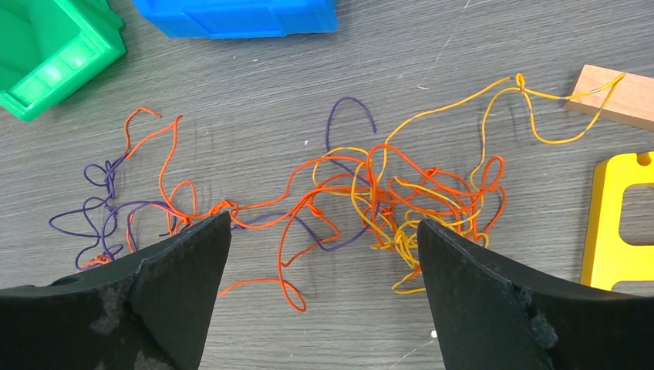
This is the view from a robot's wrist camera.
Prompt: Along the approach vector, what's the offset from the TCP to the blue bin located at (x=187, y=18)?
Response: 17.8 cm from the fingertips.

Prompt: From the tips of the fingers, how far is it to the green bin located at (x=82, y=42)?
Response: That's about 29.0 cm.

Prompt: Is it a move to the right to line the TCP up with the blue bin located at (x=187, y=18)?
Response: no

